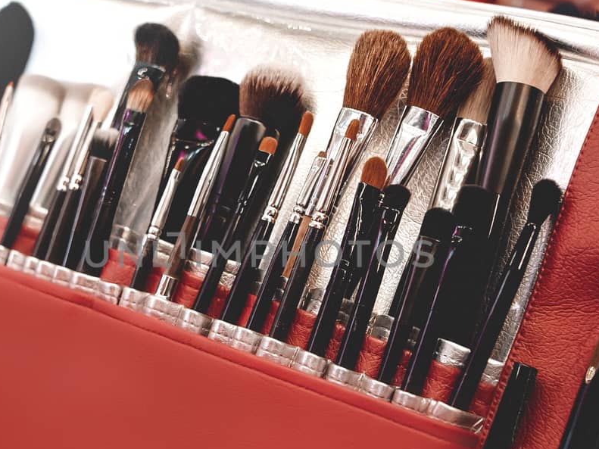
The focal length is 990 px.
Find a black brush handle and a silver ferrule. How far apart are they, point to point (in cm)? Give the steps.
Black brush handle: at (412, 299), depth: about 32.7 cm
Silver ferrule: at (458, 162), depth: about 33.7 cm
Gap in the image plane: about 4.9 cm
Depth gap = 33.7 - 32.7 = 1.0 cm
Total distance = sqrt(gap in the image plane^2 + depth gap^2) = sqrt(4.9^2 + 1.0^2) = 5.0 cm
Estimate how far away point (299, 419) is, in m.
0.331
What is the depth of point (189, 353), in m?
0.351
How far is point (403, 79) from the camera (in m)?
0.356
